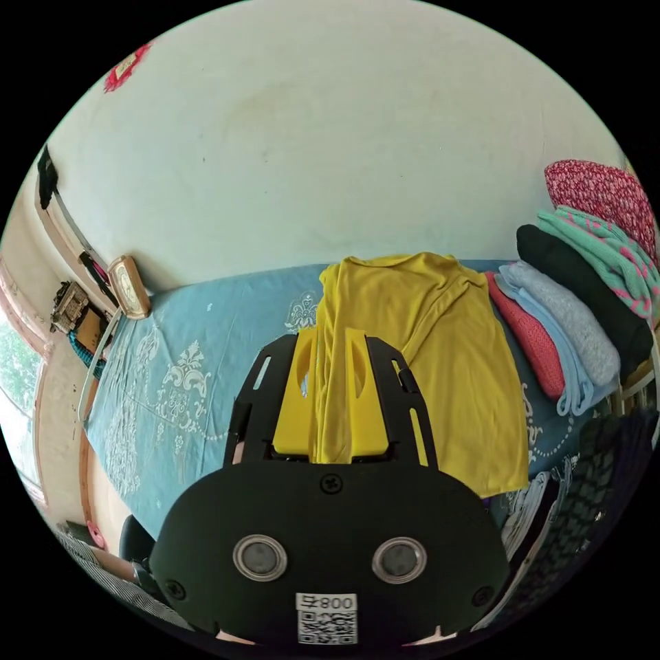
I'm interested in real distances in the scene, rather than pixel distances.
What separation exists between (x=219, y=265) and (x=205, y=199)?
29.7cm

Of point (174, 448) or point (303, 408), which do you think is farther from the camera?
point (174, 448)

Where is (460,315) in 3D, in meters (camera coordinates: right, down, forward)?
(0.212, -0.032, 0.278)

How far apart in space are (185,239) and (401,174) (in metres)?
0.809

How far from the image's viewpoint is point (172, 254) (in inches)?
25.88

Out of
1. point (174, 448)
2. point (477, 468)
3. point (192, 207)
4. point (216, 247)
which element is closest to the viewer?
point (477, 468)

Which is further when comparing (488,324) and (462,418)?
(488,324)

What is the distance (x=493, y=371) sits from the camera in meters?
0.231

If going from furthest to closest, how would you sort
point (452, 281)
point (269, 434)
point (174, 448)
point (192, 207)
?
1. point (192, 207)
2. point (174, 448)
3. point (452, 281)
4. point (269, 434)

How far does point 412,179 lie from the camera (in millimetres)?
375

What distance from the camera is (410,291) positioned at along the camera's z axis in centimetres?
28.7

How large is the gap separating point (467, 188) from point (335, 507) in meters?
0.645

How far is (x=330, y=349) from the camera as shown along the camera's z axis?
0.851ft

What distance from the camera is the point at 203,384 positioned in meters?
0.491

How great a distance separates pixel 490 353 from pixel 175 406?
817 mm

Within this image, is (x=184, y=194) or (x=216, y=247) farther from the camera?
(x=216, y=247)

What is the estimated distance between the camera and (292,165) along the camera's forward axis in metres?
0.380

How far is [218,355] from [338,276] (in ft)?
1.500

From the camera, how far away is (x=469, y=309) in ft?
0.924

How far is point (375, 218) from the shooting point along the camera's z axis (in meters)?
0.493

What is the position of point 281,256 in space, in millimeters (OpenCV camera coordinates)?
(-187, -286, 647)

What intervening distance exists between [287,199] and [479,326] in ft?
1.870

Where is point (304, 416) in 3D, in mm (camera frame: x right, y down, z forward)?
(-11, 31, 69)
